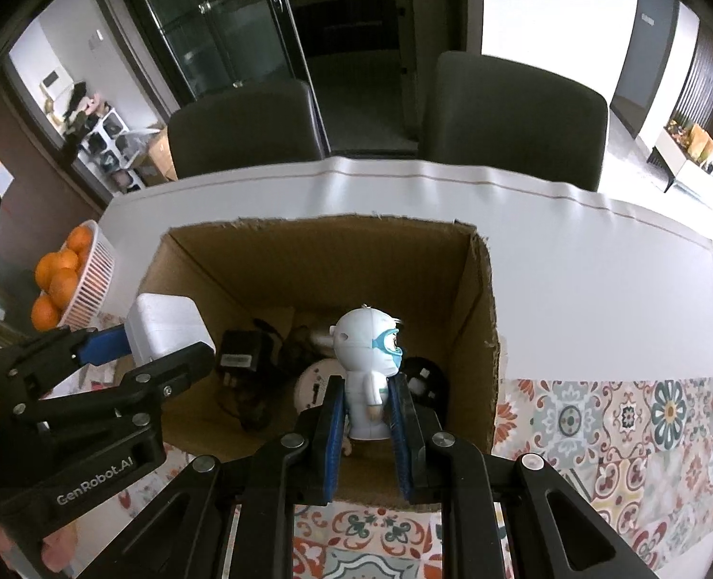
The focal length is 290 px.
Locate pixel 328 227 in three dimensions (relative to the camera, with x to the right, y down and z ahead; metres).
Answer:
(-0.017, -0.038, 0.177)

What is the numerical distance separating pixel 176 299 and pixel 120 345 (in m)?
0.047

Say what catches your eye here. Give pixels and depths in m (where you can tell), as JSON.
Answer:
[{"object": "black adapter", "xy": [241, 356], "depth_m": 0.261}, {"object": "cardboard box", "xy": [314, 256], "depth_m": 0.208}, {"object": "patterned tile mat", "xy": [623, 433]}]

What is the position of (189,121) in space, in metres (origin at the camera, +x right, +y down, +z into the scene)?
(-0.347, -0.354, 0.465)

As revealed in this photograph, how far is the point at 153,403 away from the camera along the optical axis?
0.295 feet

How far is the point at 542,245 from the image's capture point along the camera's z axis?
0.313 m

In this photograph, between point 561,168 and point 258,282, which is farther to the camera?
point 561,168

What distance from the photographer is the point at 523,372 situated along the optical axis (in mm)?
254

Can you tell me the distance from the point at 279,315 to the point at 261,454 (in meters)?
0.247

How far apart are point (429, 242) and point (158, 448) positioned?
0.559ft

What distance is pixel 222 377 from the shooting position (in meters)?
0.274

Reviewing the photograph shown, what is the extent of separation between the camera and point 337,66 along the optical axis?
2179 mm

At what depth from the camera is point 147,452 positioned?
6.8cm

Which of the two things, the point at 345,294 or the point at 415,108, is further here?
the point at 415,108

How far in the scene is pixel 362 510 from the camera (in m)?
0.220

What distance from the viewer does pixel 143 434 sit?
0.066 meters

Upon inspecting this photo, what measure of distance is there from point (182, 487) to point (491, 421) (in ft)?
0.393

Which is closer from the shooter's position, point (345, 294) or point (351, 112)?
point (345, 294)
